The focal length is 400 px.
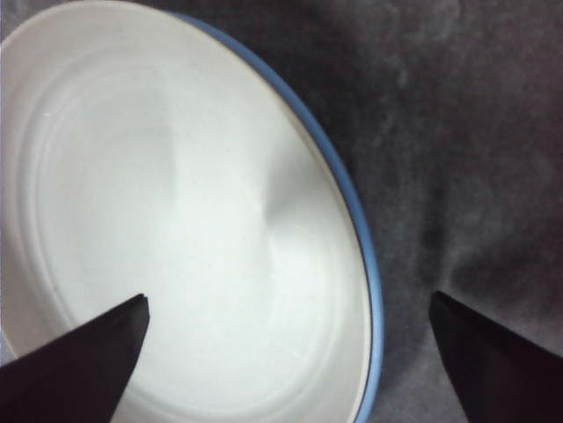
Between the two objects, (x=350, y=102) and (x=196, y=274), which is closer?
(x=350, y=102)

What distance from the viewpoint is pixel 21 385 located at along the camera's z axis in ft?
0.243

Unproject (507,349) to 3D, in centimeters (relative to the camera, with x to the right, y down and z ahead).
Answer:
(4.7, 3.0, 8.6)

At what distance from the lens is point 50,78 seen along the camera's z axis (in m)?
0.171

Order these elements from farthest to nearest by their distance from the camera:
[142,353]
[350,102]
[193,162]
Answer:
[142,353]
[193,162]
[350,102]

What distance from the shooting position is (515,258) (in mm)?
120

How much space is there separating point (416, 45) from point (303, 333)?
0.357 feet

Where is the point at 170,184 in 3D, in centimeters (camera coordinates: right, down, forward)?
(-5.1, -1.1, 17.2)

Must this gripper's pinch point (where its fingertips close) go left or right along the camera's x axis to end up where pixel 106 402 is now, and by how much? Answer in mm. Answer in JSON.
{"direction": "left", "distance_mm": 47}

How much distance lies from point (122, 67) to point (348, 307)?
4.99 inches

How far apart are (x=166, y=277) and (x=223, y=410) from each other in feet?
0.226

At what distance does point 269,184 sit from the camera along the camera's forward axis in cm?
14.7

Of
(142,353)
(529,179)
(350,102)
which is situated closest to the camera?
(529,179)

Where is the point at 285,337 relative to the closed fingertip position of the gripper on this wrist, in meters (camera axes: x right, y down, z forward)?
(-0.002, 0.021, 0.037)

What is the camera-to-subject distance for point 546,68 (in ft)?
0.349

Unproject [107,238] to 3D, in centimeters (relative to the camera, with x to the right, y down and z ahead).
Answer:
(-9.1, 1.4, 20.0)

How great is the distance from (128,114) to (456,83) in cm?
12.9

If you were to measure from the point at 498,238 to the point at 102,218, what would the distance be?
0.572 ft

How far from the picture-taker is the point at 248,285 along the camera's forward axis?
0.164m

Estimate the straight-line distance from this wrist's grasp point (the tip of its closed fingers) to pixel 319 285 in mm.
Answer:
25

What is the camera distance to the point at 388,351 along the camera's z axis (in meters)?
0.148

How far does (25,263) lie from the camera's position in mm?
215

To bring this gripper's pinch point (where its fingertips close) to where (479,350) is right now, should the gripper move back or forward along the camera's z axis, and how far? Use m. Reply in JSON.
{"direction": "back", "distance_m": 0.029}

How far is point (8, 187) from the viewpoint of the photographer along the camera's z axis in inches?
8.01

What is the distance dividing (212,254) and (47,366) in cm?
9.1

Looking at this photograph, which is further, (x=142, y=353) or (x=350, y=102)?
(x=142, y=353)
